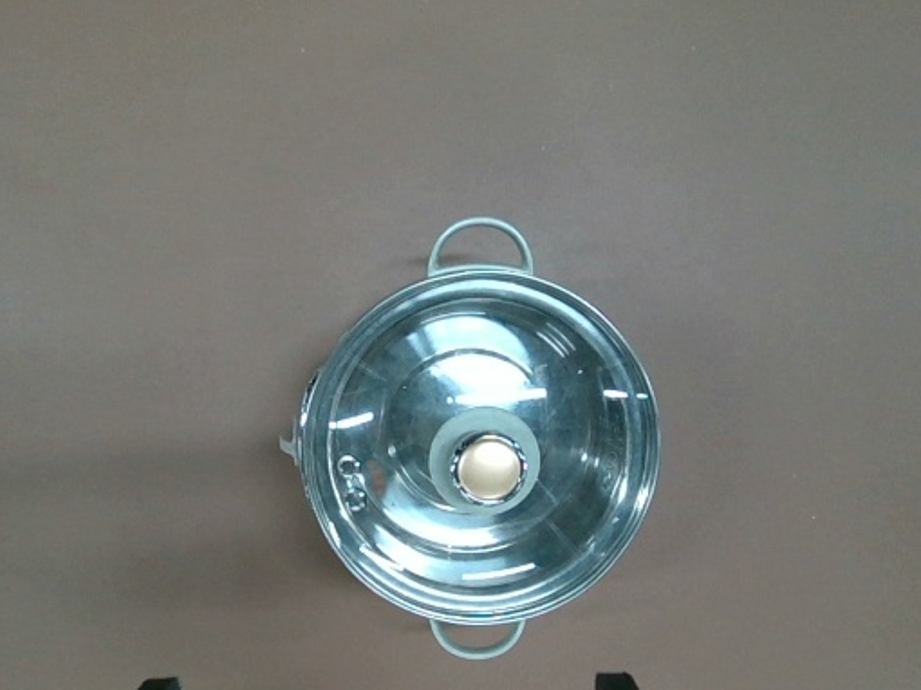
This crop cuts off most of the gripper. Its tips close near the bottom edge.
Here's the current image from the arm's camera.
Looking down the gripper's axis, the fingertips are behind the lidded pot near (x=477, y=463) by 10.2 inches.
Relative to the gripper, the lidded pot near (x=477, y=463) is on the right.
